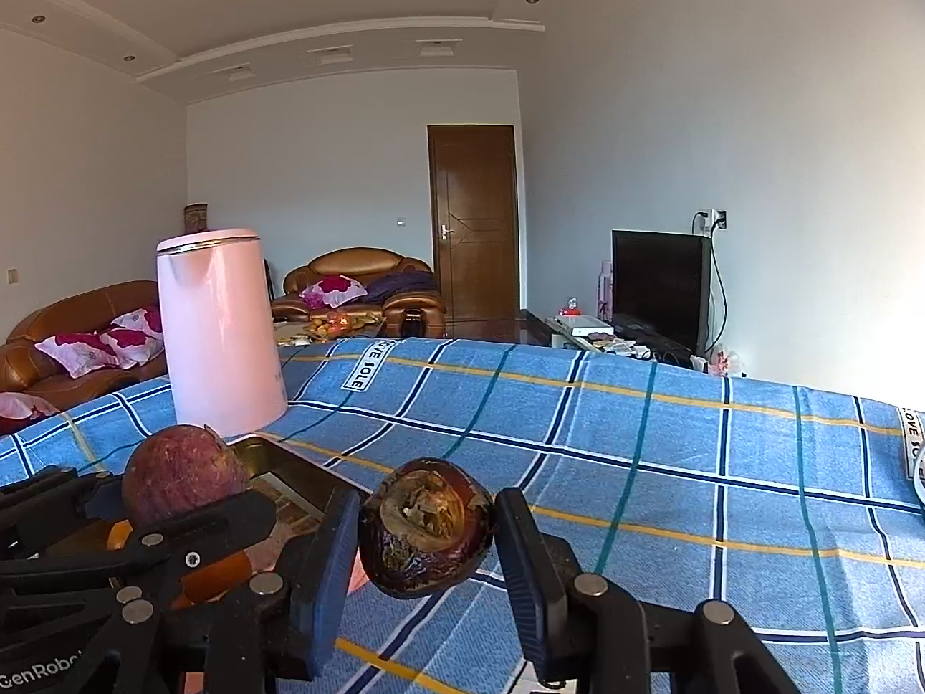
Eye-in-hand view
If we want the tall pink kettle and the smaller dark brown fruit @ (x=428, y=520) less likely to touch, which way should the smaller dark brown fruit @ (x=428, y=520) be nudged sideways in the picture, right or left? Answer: right
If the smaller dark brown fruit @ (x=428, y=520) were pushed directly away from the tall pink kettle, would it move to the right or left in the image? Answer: right
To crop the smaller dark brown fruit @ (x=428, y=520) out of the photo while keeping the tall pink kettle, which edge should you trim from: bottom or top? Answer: bottom
